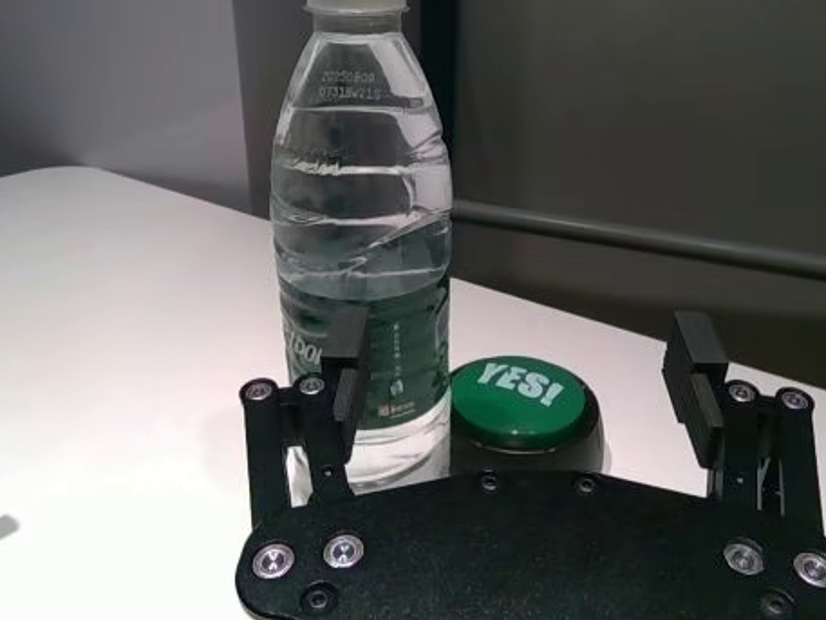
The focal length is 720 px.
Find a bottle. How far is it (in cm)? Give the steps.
Pixel: (362, 176)
Edge pixels: (271, 216), (449, 217)
Apparent span = √((449 - 271)² + (217 - 216)²) = 178 px
Real span ≈ 5.9 cm
Depth = focal length × real span / apparent span = 720 × 5.9 / 178 = 23.9 cm
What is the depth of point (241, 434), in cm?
35.6
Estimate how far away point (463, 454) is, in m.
0.32
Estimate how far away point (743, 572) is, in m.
0.10
